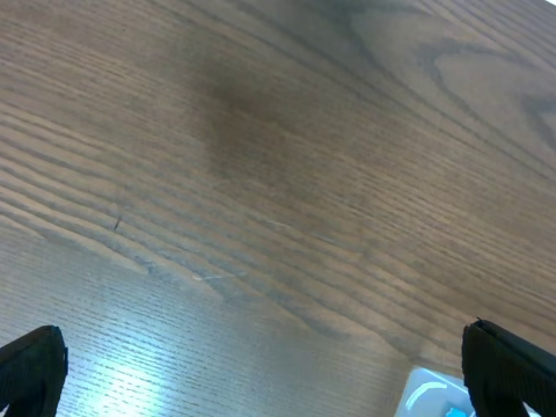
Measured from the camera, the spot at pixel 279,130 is 302 millimetres away.
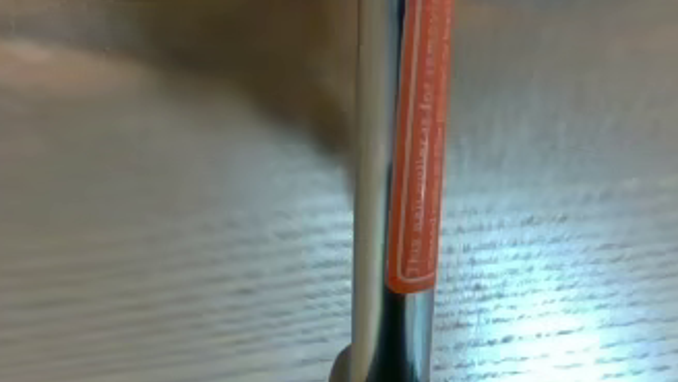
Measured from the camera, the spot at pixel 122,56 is 141 millimetres away.
